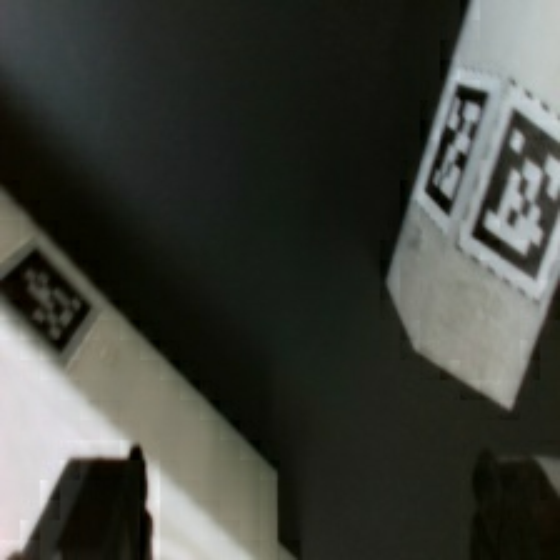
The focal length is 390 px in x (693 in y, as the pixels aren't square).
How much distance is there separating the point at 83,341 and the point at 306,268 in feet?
0.225

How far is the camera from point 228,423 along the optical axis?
14.0 centimetres

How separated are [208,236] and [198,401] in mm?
33

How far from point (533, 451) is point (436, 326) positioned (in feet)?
0.246

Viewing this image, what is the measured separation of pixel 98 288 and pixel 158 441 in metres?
0.039

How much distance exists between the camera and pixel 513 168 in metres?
0.094

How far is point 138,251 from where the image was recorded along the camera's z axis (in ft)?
0.424

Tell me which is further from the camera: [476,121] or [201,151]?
[201,151]

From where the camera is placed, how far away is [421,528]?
0.491 feet

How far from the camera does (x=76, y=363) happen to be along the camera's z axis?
10.9cm

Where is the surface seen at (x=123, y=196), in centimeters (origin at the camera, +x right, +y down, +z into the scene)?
(-5.1, -1.4, 12.6)

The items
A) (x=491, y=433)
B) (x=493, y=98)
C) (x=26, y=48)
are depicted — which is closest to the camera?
(x=493, y=98)

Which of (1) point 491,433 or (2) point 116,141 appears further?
(1) point 491,433

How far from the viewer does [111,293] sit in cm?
13.1

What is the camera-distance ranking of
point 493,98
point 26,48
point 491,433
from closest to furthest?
point 493,98 < point 26,48 < point 491,433

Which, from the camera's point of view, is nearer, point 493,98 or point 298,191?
point 493,98

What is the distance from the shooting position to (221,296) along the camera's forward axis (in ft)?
0.434

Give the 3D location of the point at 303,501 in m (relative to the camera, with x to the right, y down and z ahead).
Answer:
(0.007, 0.047, 0.146)

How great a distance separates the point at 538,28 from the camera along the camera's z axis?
0.090 m

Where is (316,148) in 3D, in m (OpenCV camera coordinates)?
(0.010, -0.023, 0.125)

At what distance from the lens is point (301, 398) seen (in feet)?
0.457

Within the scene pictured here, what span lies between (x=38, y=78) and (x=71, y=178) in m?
0.019

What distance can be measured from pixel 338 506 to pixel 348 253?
5.5 centimetres
